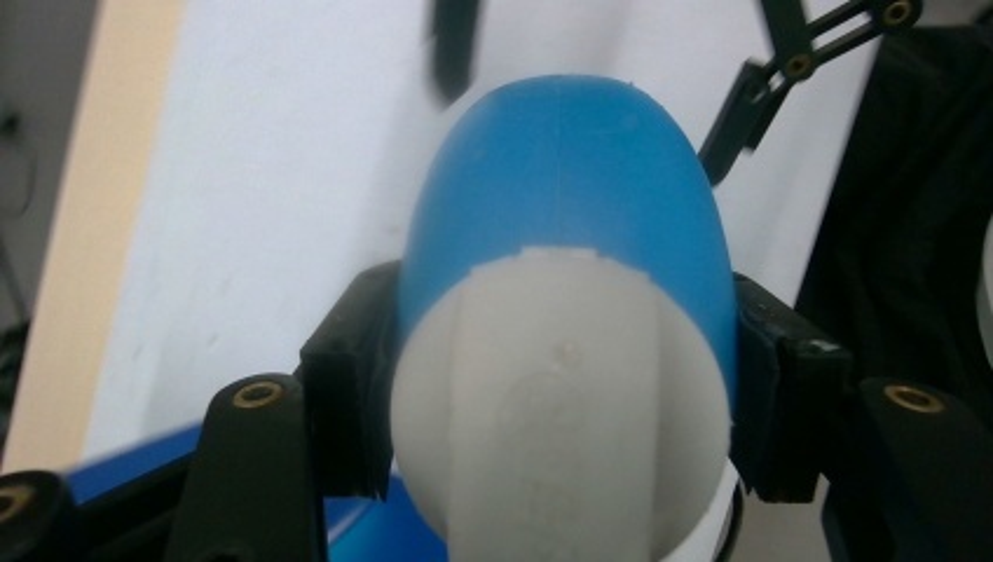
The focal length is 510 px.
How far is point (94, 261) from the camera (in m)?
0.43
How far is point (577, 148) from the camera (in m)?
0.08
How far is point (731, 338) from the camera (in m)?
0.08
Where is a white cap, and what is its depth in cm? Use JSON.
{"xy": [560, 422], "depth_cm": 5.9}
